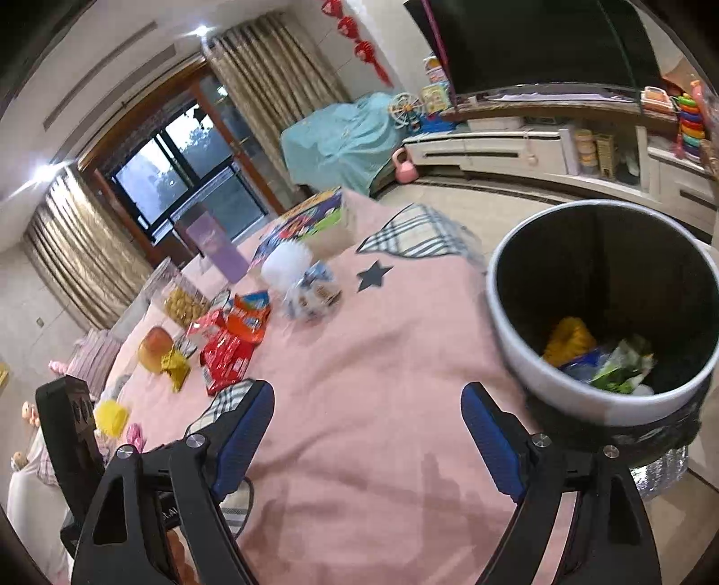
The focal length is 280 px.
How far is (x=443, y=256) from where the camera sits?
27.3cm

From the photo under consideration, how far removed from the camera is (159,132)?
2385mm

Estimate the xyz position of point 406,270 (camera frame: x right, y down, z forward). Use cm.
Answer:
(4.3, -4.1, 28.9)

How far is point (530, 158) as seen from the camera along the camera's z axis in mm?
969

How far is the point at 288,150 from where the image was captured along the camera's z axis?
81.65 inches

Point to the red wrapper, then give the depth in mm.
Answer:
(225,356), 294 mm

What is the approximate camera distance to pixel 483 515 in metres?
0.105

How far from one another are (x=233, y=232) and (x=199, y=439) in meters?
4.135

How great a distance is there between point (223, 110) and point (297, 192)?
4.053 feet

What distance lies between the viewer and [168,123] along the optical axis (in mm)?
2319

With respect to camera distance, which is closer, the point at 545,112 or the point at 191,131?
the point at 545,112

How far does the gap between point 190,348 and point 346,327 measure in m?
0.335

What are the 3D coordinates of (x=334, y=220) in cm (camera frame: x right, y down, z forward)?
(-4.5, -12.6, 38.1)

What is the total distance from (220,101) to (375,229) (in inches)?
110.65

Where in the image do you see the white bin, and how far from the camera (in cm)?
(575, 387), 10.0 cm

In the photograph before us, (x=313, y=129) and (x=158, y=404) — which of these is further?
(x=313, y=129)

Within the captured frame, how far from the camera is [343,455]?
0.174 m

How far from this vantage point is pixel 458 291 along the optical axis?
0.738 feet

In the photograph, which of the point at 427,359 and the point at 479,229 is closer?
the point at 427,359
